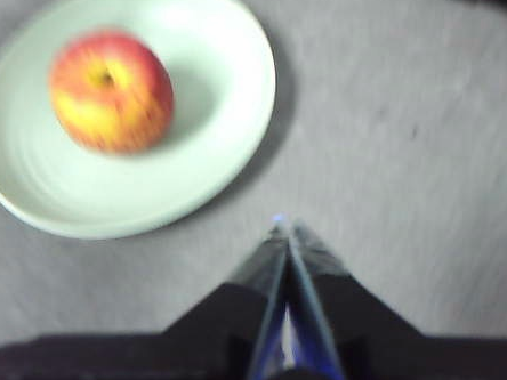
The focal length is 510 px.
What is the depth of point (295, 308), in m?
0.11
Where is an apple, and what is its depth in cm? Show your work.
Pixel: (111, 91)
Opposite edges: (111, 30), (111, 152)
Size in the image = 152 - 30 = 122 px
True size ≈ 7.2 cm
Depth = focal length · true size / size in the image = 510 · 7.2 / 122 = 30.1 cm
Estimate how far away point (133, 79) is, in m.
0.29
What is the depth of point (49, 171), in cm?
32.9
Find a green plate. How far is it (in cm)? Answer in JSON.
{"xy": [67, 190], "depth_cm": 32.3}
